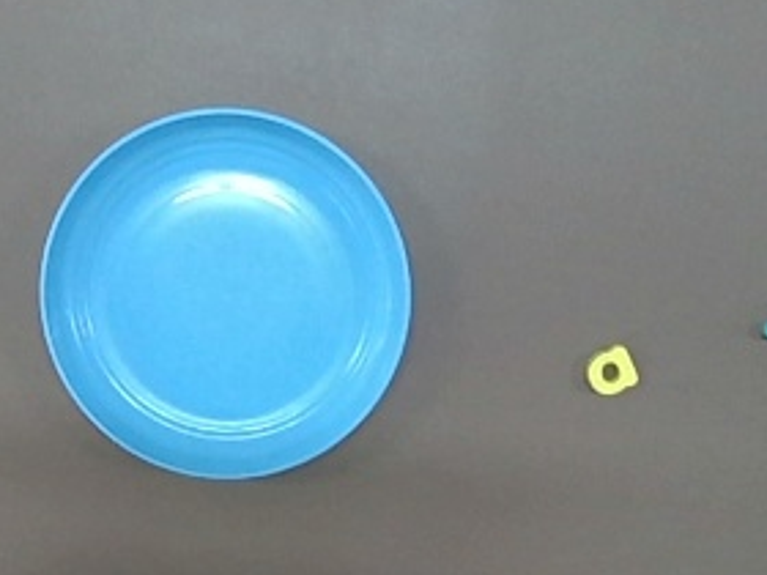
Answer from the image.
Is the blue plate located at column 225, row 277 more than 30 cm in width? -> No.
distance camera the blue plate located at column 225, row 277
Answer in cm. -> 58.4 cm.
